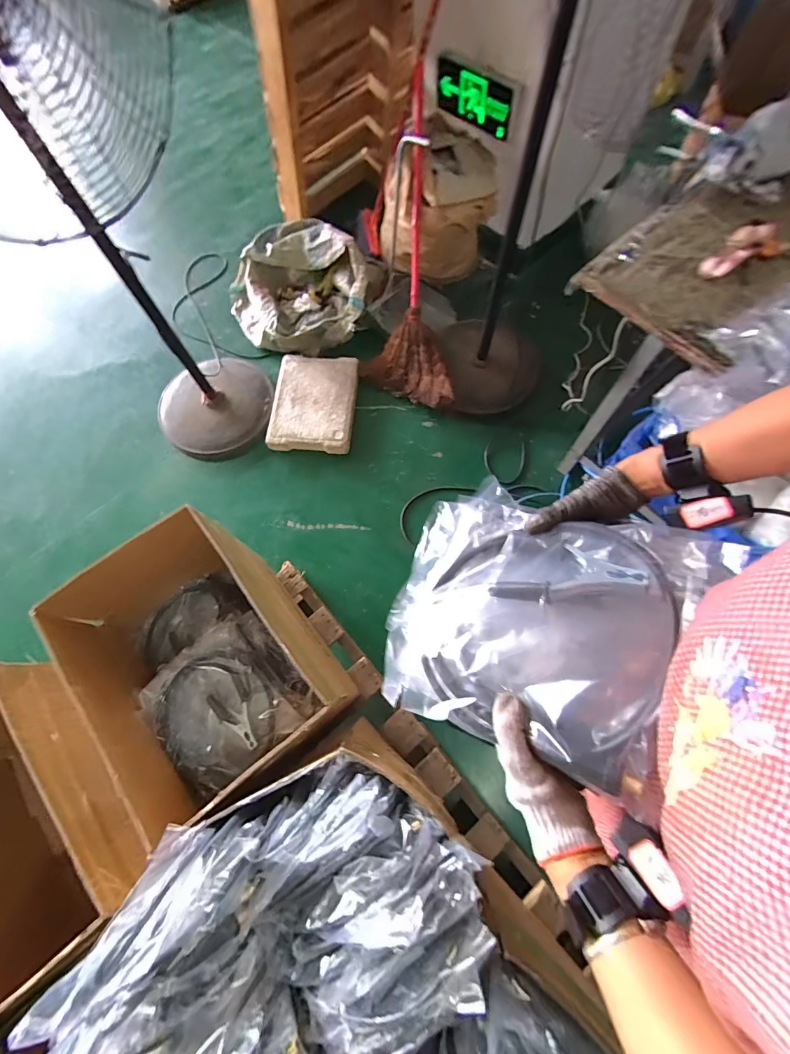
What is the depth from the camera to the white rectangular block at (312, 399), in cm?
143.7
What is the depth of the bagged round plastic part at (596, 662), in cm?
43.2
